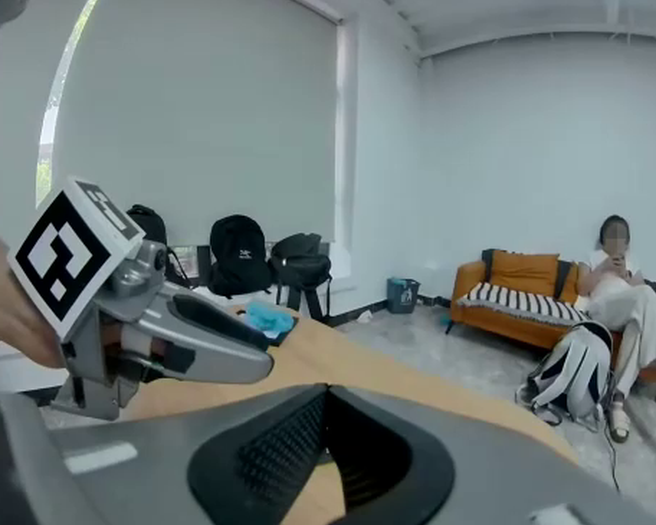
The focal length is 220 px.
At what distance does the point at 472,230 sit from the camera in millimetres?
1807

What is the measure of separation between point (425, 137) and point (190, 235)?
2352 millimetres

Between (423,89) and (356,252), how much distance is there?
2.074 meters

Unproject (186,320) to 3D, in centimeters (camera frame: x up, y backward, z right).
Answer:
(-3.8, -12.9, -9.7)

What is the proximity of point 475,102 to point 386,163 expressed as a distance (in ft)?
3.891

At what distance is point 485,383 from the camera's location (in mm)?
906

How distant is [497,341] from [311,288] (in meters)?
1.451

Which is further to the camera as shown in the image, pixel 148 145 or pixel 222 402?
pixel 148 145

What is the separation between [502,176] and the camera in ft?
5.021

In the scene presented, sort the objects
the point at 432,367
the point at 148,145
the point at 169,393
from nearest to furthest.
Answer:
the point at 169,393
the point at 148,145
the point at 432,367

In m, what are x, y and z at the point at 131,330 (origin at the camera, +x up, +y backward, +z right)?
(-0.038, -0.098, -0.116)

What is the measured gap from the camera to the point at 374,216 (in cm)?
167.5

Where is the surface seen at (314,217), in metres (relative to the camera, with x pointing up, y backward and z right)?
(0.317, -1.515, -0.096)

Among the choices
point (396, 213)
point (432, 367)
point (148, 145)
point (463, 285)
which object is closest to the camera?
point (148, 145)

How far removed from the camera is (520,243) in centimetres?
148.3

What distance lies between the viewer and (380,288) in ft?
6.197

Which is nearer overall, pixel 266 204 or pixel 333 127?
pixel 266 204

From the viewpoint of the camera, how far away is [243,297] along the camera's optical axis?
109.7cm

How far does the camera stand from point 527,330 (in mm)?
988

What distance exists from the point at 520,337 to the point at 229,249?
1.794 m

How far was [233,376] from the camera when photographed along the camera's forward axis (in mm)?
135

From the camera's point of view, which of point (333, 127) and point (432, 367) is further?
point (333, 127)

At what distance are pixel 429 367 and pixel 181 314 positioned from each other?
1.312m
